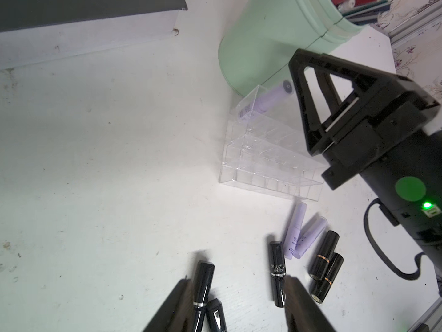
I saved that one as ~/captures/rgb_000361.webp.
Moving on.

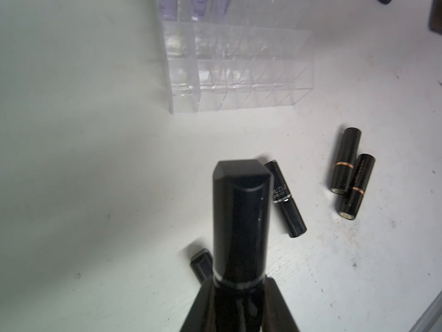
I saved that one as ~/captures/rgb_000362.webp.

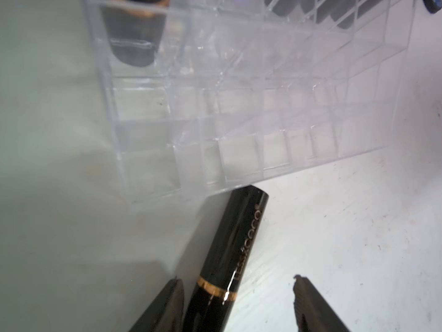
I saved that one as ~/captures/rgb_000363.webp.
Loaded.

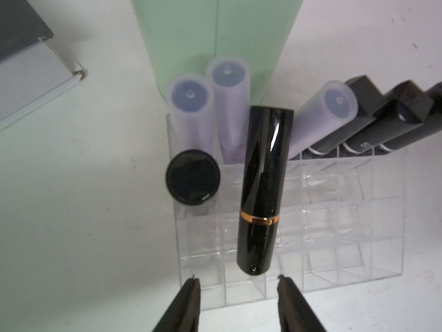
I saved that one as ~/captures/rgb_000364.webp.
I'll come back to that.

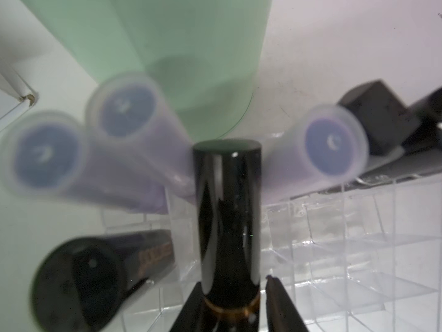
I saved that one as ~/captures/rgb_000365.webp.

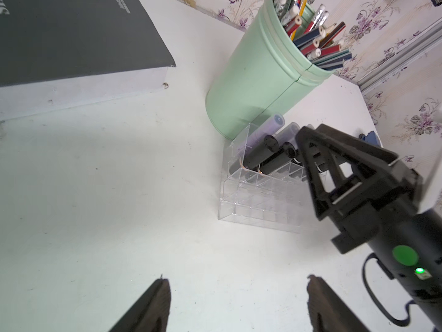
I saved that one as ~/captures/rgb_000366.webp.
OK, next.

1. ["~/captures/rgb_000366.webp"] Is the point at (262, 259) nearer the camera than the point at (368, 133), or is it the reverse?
the point at (262, 259)
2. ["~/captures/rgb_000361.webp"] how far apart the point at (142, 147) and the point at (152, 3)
0.136 m
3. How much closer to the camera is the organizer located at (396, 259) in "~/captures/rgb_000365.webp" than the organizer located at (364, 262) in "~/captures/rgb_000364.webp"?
0.030 m
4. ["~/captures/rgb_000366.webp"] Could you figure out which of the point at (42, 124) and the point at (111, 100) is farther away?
the point at (111, 100)
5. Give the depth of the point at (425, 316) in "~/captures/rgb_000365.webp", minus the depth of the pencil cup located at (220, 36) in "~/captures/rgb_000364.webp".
0.034 m
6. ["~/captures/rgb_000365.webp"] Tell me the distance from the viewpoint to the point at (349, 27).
0.177 m
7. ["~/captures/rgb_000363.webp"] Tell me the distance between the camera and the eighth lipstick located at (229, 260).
0.098 m
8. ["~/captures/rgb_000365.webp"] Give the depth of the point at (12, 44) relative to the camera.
0.175 m
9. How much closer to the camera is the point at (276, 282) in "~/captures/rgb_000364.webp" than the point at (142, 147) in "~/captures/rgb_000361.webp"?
0.078 m
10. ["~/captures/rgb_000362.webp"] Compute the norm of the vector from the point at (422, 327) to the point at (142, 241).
0.349 m
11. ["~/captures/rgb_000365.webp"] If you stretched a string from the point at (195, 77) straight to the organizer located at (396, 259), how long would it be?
0.169 m
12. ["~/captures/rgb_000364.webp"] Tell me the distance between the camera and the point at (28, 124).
0.176 m
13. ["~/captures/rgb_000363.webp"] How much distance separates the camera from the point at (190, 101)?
0.108 m
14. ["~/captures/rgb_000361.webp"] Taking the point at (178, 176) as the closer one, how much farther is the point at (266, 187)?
0.051 m
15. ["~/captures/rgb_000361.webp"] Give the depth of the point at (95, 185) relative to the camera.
0.209 m
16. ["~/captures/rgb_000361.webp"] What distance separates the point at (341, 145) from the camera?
0.123 m
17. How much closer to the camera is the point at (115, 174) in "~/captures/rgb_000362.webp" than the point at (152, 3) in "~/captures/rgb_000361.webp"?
0.030 m
